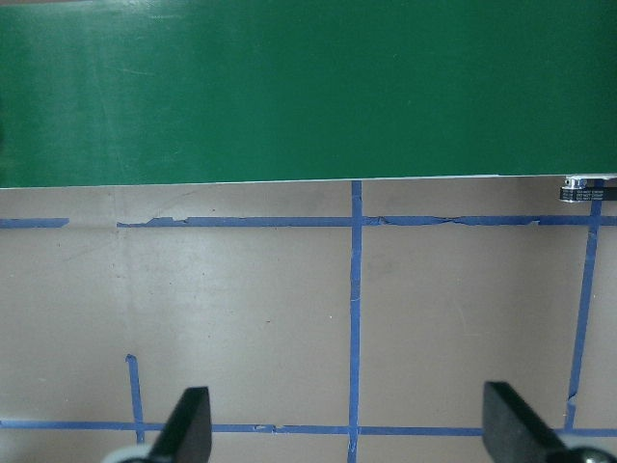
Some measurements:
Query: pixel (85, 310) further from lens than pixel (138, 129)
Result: yes
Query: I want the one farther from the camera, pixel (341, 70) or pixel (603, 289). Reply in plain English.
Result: That's pixel (603, 289).
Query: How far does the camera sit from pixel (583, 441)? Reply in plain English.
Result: That's 49.6 centimetres.
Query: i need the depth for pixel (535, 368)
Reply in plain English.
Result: I'd say 48.1 centimetres.
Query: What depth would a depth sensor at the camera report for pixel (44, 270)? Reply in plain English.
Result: Roughly 48.0 centimetres from the viewpoint.
